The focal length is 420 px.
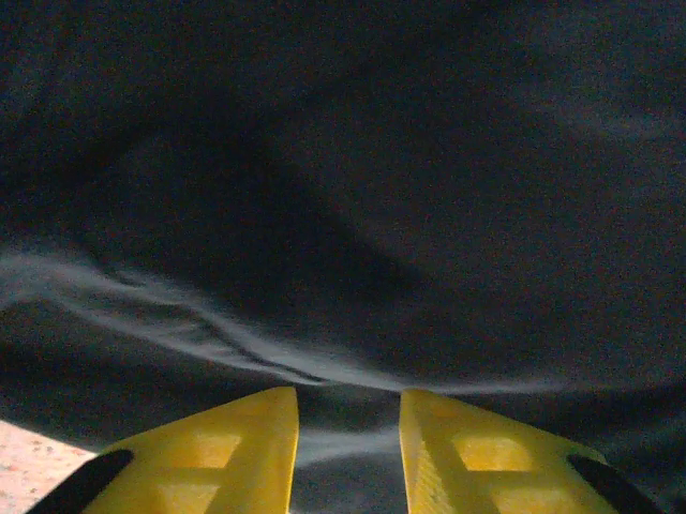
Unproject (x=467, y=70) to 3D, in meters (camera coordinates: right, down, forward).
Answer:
(0.030, -0.045, 0.099)

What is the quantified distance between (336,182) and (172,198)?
4.3 cm

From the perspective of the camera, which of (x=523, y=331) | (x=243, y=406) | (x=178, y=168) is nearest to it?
(x=243, y=406)

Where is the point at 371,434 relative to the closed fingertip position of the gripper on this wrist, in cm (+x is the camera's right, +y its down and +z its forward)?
(0.9, 3.2, 6.3)

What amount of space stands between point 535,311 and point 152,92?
125 mm

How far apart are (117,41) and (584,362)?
16.4 cm

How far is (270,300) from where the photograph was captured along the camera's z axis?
0.119 meters

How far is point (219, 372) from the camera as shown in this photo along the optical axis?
5.47 inches

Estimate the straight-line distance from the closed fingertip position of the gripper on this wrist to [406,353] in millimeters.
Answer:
44

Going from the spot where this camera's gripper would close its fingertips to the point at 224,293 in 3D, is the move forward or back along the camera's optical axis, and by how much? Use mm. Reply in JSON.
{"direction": "forward", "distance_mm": 23}

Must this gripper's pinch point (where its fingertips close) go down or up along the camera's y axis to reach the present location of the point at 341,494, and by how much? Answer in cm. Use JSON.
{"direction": "down", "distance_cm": 7.0}

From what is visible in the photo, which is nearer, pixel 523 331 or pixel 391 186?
pixel 391 186

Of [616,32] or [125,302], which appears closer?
[616,32]

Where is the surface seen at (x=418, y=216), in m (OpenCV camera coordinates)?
(0.021, -0.011, 0.116)

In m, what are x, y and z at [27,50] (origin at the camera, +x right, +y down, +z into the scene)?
(-0.071, -0.046, 0.093)

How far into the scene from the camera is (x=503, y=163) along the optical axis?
0.110 m

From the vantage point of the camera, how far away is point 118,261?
0.353ft

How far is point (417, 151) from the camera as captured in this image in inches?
4.25

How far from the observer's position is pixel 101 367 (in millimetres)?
137

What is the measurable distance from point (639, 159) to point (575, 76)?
31 millimetres

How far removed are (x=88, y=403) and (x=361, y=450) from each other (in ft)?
0.328

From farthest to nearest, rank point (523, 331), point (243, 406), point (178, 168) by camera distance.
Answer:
1. point (523, 331)
2. point (178, 168)
3. point (243, 406)

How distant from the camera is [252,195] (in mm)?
111

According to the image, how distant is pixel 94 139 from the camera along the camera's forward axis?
104 millimetres

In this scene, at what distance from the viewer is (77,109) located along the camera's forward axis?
0.333 feet
